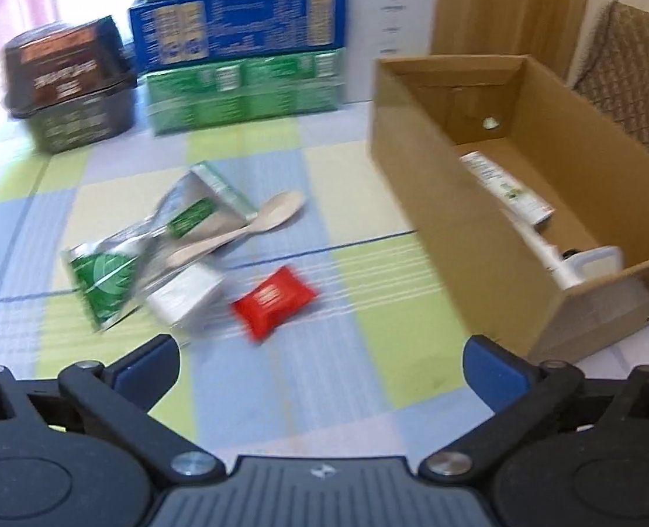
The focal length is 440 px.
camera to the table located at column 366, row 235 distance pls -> about 17.3 in
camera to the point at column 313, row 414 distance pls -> about 12.3 in
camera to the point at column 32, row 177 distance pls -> about 19.4 in
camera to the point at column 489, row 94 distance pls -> about 19.5 in
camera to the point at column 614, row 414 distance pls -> about 2.7 in
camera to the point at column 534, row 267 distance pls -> about 9.8 in
